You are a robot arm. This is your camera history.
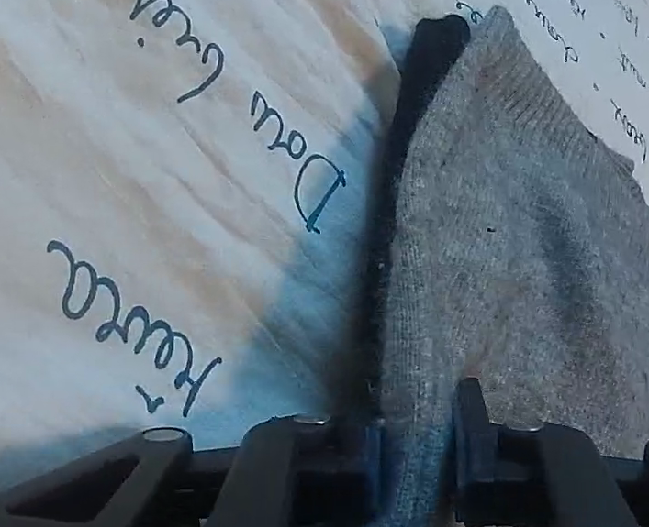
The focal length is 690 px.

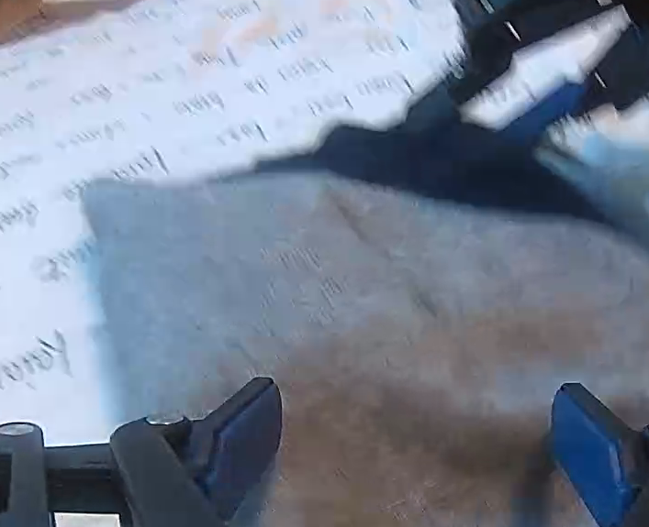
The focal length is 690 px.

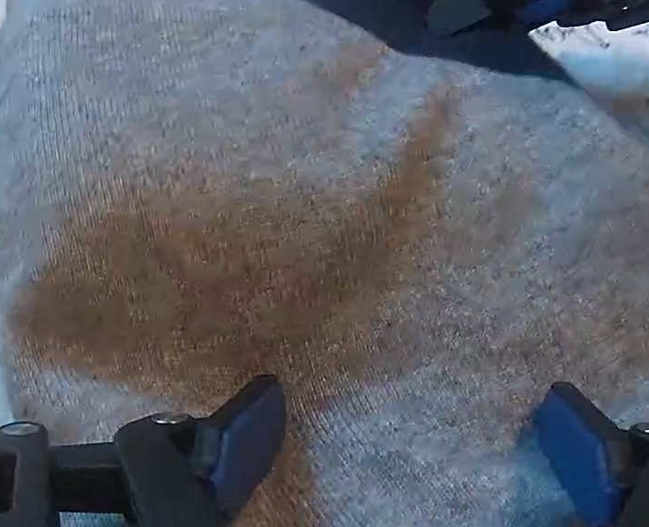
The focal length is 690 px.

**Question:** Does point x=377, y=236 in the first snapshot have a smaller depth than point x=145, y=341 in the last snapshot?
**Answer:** no

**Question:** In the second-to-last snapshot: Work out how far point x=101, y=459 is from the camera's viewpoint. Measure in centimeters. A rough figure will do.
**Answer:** 9

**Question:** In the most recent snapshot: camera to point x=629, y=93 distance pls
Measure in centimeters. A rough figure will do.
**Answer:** 26

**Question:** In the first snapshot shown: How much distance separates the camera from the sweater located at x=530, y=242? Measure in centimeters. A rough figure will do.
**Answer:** 21

